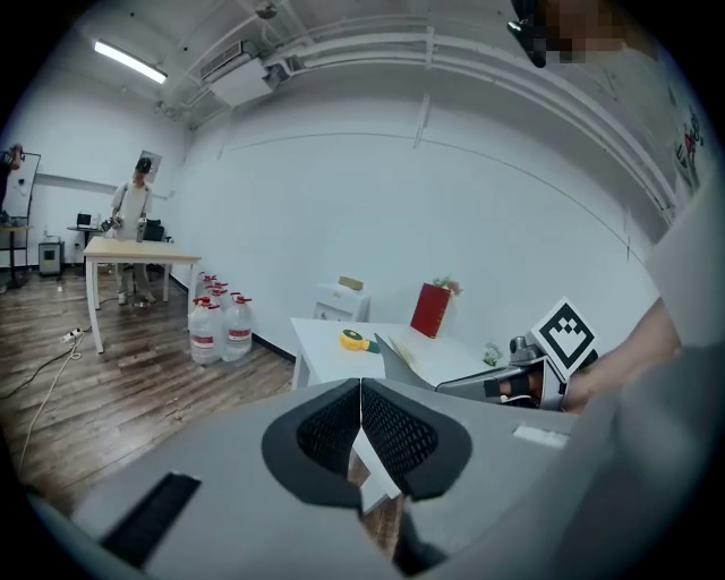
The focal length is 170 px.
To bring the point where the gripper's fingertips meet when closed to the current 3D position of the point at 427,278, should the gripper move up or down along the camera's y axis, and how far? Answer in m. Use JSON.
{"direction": "up", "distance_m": 0.127}

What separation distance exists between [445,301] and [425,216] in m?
0.659

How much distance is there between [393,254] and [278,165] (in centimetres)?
152.3

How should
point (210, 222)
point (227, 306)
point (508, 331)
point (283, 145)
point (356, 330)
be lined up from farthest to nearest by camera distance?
point (210, 222) > point (283, 145) > point (227, 306) > point (508, 331) > point (356, 330)

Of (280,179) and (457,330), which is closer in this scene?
(457,330)

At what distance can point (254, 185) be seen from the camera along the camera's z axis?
153.9cm

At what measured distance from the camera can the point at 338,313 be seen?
103.2cm

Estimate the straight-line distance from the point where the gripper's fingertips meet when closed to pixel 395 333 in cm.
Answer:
74.4

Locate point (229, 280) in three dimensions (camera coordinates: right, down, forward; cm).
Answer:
(-154.7, -9.4, 169.6)

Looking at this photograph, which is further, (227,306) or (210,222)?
(210,222)

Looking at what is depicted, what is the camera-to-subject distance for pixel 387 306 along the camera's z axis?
125.6 cm

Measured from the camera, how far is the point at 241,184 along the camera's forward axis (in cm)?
159.1

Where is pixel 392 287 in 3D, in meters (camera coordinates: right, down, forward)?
(0.218, -0.010, 1.240)

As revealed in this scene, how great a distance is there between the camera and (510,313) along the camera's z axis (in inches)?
40.34

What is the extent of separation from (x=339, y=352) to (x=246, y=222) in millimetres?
1855

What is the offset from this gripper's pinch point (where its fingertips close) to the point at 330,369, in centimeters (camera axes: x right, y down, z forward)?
(-8.9, 14.9, 28.8)

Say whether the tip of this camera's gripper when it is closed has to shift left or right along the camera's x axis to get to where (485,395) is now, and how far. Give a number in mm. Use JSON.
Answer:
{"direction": "right", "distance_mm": 127}

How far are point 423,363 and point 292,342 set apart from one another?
1301mm

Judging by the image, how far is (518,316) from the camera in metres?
1.008

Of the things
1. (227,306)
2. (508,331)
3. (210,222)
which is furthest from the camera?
(210,222)

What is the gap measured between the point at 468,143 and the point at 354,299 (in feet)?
5.060

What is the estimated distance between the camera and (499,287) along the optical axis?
1.041 metres

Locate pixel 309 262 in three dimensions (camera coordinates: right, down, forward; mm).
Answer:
(-446, -222, 1401)

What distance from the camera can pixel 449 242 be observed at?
1.117 m

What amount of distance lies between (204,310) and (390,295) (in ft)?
4.654

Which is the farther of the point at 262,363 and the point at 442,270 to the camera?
the point at 262,363

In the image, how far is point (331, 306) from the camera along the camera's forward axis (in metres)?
1.038
